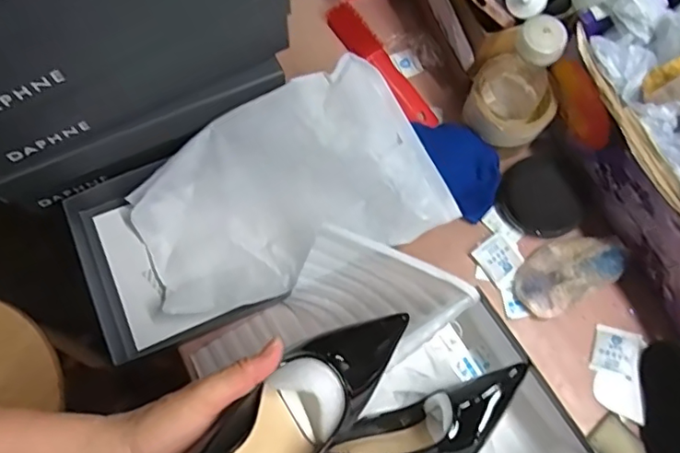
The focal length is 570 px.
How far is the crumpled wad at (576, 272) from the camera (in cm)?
60.8
